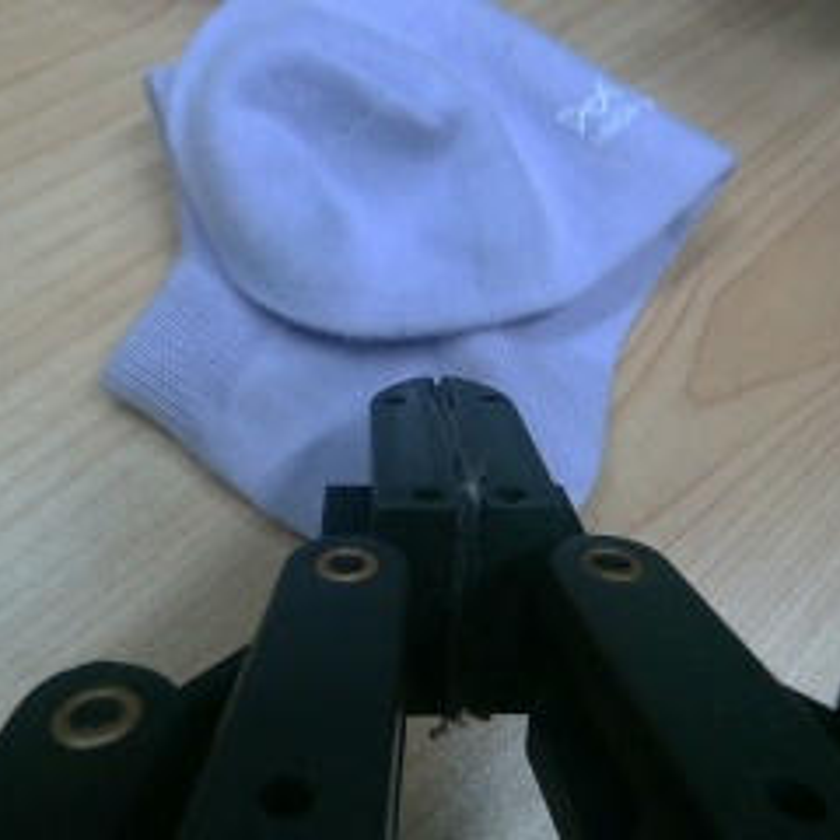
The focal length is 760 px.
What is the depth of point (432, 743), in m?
0.103
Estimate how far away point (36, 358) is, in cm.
11.9
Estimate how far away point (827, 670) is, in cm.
11.3
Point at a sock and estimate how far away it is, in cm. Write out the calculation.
Location: (439, 218)
Edges: (176, 173), (613, 362)
Size in the image = √((613 - 176)² + (362 - 173)²) = 476 px
Physical size ≈ 7.9 cm
Distance from the camera = focal length · physical size / size in the image = 760 · 7.9 / 476 = 12.6 cm
